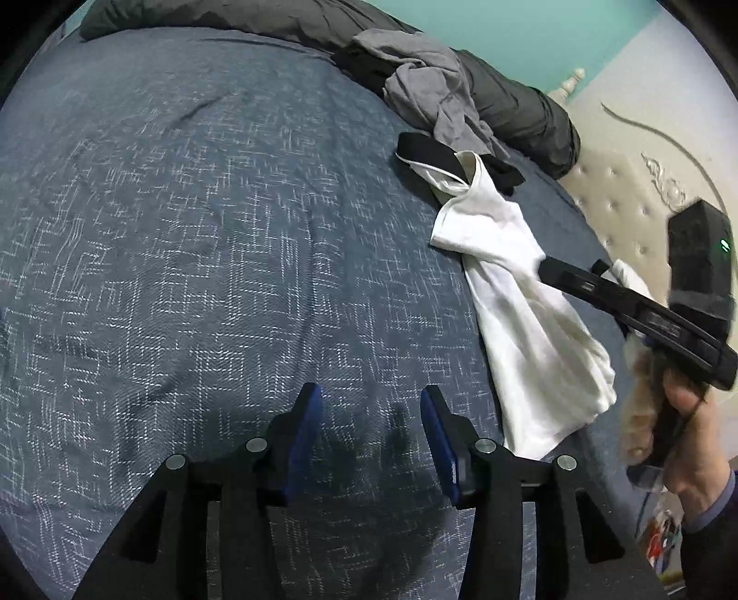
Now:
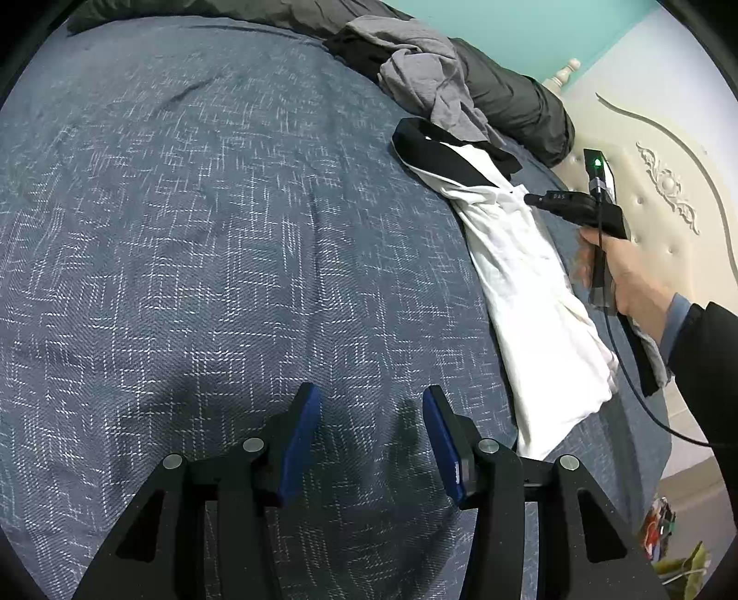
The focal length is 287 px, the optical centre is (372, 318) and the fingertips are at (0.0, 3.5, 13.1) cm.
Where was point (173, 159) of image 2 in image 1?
[183, 177]
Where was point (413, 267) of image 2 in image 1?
[404, 280]
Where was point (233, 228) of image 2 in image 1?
[236, 243]
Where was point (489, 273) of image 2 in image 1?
[480, 286]
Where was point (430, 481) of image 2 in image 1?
[411, 480]
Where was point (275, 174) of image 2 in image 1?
[276, 192]
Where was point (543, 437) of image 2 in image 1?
[530, 446]
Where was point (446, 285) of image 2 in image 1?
[436, 296]
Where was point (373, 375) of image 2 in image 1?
[356, 379]
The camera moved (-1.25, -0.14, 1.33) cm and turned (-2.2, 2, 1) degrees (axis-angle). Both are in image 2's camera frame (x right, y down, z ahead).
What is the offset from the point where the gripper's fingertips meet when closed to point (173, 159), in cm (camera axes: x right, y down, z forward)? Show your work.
In image 1: (183, 177)
Lens distortion: too large to triangulate
Depth by eye ≈ 12.2 cm
Right of the camera ≈ -12.1 cm
Down from the camera ≈ -9.6 cm
Offset = (right, down, depth) - fingertips = (-12.1, -9.6, 12.2) - (0.0, 3.5, 13.1) = (-12.1, -13.1, -0.9) cm
Would closing now pinch that exact spot? no
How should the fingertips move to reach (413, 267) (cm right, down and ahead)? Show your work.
In image 1: (404, 280)
Lens distortion: small
Without the rotation = (404, 280) rotated by (2.2, -2, -1) degrees = (393, 268)
Parallax in x = 393 - 413 = -20 px
Pixels from centre = 393 - 372 = 21 px
Depth = (focal length * move right - pixels from centre * move ahead) / parallax = (287 * (-1.25) - 21 * 1.33) / (-20) = (-358.75 - 27.93) / (-20) = -386.68 / (-20) = 19.3 cm
Right of the camera = (x - centre x) * depth / focal length = (413 - 372) * 19.3 / 287 = 2.8 cm
Down from the camera = (y - centre y) * depth / focal length = (267 - 318) * 19.3 / 287 = -3.4 cm
Offset = (right, down, depth) - fingertips = (2.8, -3.4, 19.3) - (0.0, 3.5, 13.1) = (2.8, -6.9, 6.2) cm
Would closing now pinch that exact spot? no
